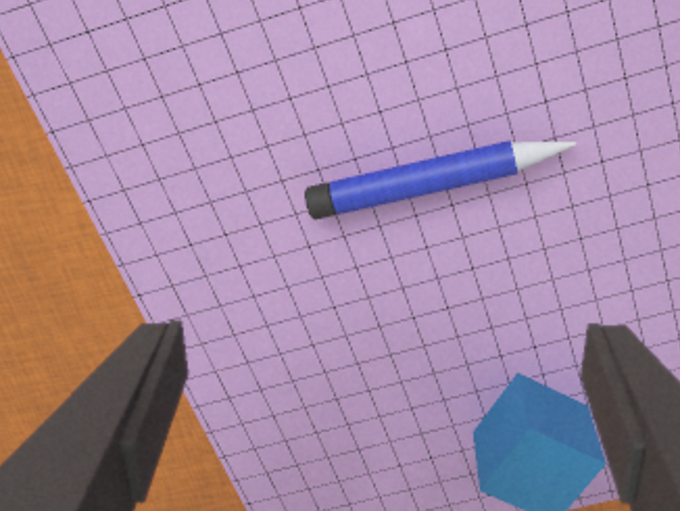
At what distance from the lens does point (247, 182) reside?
1.066 feet

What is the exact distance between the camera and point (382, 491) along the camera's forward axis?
1.290 feet

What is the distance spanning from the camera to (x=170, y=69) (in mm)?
306

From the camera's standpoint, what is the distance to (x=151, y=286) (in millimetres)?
349

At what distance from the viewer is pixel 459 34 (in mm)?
293

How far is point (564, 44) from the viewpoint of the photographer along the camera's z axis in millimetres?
292

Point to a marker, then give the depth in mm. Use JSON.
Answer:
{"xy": [426, 176], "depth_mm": 306}

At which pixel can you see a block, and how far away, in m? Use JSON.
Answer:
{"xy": [537, 449], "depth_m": 0.331}

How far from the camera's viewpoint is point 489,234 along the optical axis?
1.078 ft

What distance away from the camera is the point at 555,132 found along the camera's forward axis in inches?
12.10
